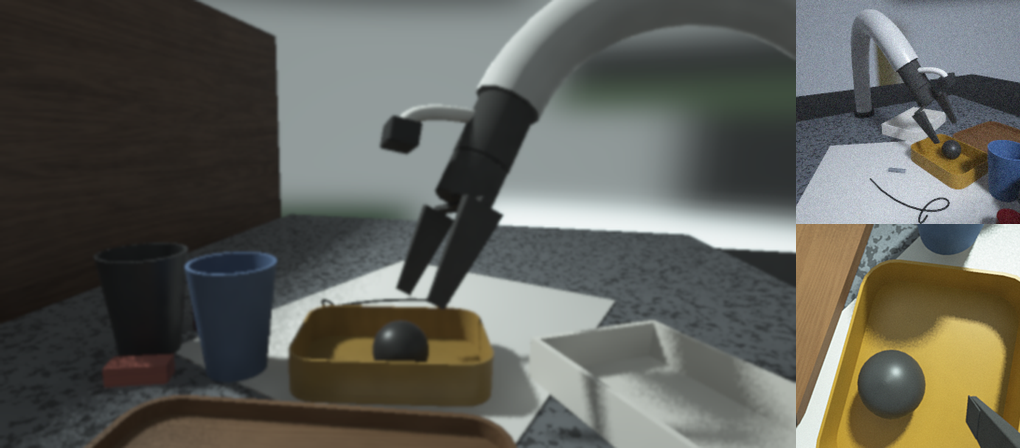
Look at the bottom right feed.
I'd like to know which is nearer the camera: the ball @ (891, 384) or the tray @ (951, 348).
The ball
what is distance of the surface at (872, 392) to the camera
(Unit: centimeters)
Roughly 15.7 cm
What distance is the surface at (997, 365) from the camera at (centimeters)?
Roughly 20.2 cm
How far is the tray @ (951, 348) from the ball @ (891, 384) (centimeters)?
Roughly 7.6 cm
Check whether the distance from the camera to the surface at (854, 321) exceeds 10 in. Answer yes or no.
No
